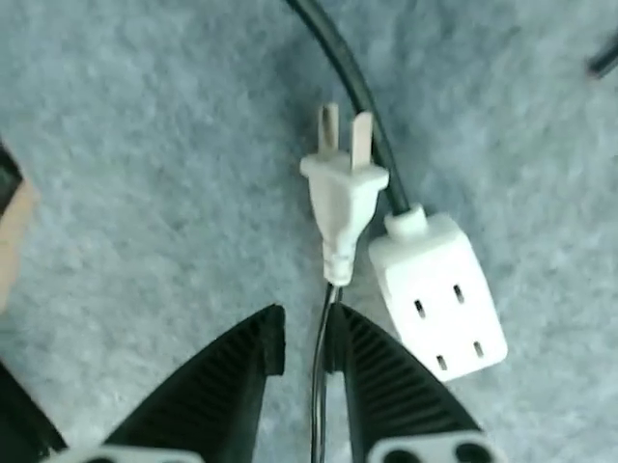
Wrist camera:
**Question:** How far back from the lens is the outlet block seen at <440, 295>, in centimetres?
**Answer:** 12.5

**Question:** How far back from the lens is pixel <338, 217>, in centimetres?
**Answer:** 12.0

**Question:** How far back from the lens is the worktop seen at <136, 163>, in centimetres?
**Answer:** 12.7

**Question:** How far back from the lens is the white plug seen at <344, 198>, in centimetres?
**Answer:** 11.5

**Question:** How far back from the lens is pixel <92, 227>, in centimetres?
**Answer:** 13.5

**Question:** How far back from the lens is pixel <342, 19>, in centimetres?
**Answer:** 11.2

